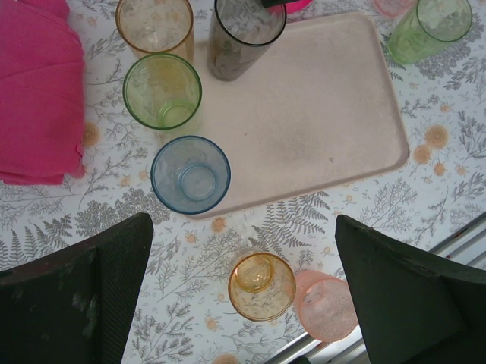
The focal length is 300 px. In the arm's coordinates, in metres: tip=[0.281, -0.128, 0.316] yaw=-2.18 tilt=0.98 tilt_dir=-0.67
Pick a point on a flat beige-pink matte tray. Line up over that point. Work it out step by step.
Flat beige-pink matte tray: pixel (319, 113)
Spot straight below the gripper: (228, 216)
Gap right in the picture: about 0.145 m
Gap up in the picture: about 0.162 m
Picture right, in the arm's axes = (cos(yaw), sin(yaw)) = (cos(-2.18), sin(-2.18)) = (-0.572, -0.820)
Picture up, in the arm's axes = (-sin(yaw), cos(yaw)) = (0.820, -0.572)
Move = gap right * picture right + gap up * picture up = 0.145 * (-0.572, -0.820) + 0.162 * (0.820, -0.572) = (0.050, -0.212) m
Goal = tip + move = (0.281, -0.128) + (0.050, -0.212) = (0.331, -0.340) m
Distance to move = sqrt(0.050^2 + (-0.212)^2) = 0.218 m
Already lined up (within 0.02 m)? 0.218 >= 0.02, so no
